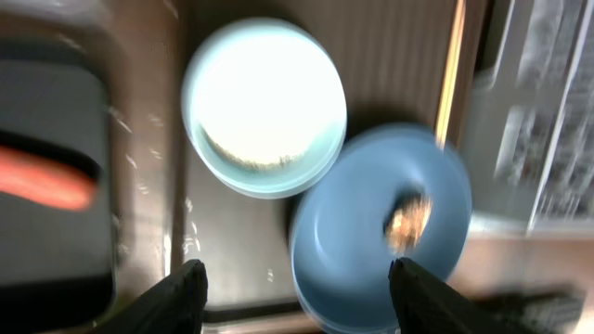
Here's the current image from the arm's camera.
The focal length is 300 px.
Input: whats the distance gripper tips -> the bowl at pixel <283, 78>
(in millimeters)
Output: about 165 mm
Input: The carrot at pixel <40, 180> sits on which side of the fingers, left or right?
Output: left
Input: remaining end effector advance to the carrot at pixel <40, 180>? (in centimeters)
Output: about 10.7 cm
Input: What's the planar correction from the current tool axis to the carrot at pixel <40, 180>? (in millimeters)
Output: left by 176 mm; down by 26 mm
